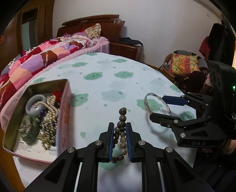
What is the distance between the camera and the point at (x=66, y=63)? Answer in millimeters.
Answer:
about 340 mm
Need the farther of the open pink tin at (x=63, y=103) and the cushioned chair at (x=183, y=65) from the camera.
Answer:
the cushioned chair
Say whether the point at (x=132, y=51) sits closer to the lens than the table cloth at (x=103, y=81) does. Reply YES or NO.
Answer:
NO
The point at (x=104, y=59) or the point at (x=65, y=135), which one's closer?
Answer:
the point at (x=65, y=135)
